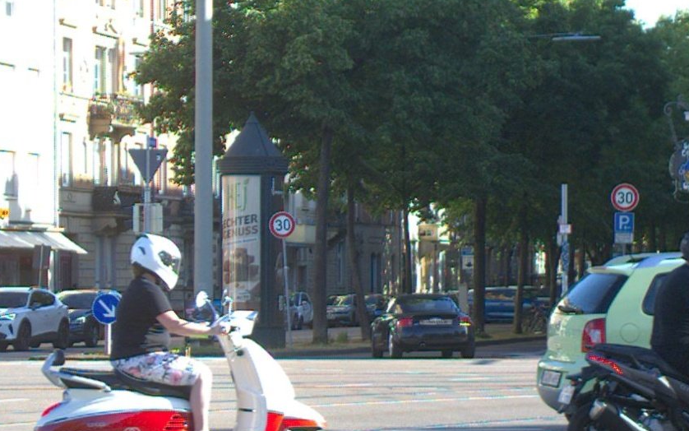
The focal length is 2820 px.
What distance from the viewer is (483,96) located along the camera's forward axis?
69.8m

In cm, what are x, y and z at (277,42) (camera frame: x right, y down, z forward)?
(-160, -413, 6770)

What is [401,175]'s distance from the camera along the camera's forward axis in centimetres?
7666

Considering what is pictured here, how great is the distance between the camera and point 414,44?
68.9 metres

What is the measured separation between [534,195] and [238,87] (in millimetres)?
19802

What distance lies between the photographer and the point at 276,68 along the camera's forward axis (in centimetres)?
6818

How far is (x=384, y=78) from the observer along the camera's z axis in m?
71.7

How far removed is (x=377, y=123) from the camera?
68.7m

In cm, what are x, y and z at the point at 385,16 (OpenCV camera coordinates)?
(100, -489, 7003)

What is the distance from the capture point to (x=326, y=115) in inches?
2782

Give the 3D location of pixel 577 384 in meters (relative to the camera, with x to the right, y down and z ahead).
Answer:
(1.58, 1.14, 19.25)

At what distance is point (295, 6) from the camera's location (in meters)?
67.6

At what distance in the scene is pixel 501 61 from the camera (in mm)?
69829
